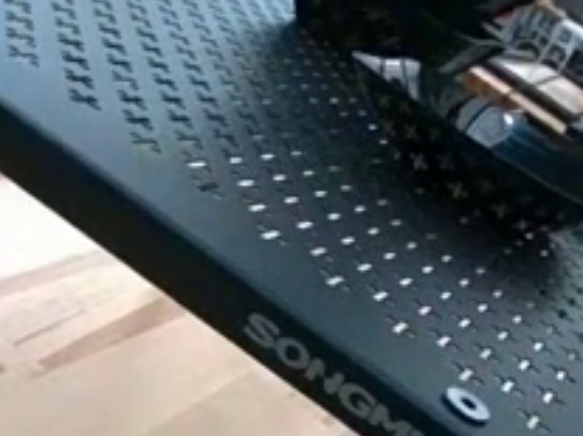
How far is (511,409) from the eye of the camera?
0.165 metres

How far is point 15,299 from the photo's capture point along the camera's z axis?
0.414 m

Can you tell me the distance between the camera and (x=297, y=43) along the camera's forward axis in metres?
0.346

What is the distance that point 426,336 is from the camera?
0.576 feet

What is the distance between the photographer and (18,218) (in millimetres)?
475

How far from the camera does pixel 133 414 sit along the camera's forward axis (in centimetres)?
37.7

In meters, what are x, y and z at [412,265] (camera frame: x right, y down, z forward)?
(0.028, 0.011, 0.207)

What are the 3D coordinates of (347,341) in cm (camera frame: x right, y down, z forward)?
(1.0, 2.2, 16.0)

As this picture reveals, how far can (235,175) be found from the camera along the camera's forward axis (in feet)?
0.671

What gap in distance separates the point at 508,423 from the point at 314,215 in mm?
67

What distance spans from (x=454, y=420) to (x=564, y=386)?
44 mm

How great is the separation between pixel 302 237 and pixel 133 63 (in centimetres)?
7.1

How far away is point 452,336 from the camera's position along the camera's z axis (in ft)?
0.595

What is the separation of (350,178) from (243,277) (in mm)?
82

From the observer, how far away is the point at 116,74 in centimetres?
22.4

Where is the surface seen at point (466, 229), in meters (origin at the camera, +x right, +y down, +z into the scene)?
(0.048, 0.003, 0.250)

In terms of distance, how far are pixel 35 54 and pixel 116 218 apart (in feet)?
0.177
